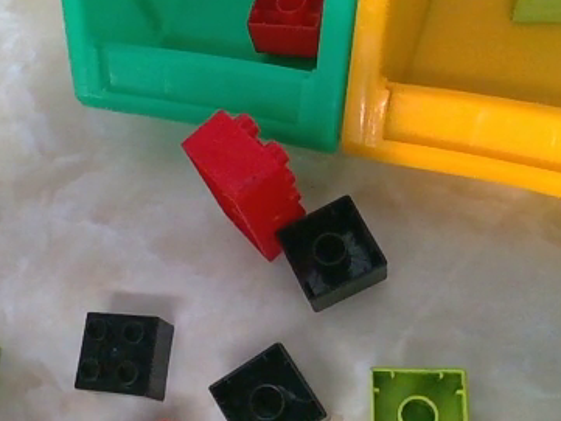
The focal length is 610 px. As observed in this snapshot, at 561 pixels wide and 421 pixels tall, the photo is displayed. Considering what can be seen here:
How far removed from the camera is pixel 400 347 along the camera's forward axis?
0.775ft

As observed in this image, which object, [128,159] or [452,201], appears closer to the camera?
[452,201]

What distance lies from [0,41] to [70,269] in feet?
0.482

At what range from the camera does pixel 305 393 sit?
0.213 meters

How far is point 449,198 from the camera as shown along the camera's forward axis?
256mm

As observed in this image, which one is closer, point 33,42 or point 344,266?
point 344,266

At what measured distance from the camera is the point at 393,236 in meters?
0.254

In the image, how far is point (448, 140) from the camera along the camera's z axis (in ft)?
0.734

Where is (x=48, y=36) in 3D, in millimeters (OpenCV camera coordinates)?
(-125, -93, 328)

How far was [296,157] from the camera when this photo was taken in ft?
0.901

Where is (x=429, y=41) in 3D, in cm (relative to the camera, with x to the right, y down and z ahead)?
(6.3, -7.1, 27.9)

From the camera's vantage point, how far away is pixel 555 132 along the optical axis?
212 mm

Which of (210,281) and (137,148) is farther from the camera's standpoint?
(137,148)

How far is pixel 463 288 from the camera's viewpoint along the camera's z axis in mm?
241

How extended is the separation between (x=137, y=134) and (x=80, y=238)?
0.188ft

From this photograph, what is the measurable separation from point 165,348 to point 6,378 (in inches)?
3.10

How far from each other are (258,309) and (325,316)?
1.08 inches

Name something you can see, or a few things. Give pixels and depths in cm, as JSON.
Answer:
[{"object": "black square brick", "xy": [333, 252], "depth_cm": 23.2}]
